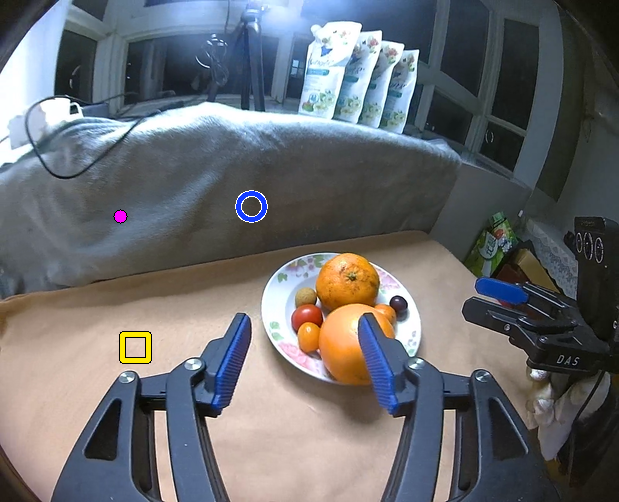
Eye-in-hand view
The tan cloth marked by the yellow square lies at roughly 18.9 centimeters from the camera.
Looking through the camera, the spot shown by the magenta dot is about 19.2 centimeters away.
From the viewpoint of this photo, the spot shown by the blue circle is 25.6 centimeters away.
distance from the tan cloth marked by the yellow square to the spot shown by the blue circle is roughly 20.3 centimeters
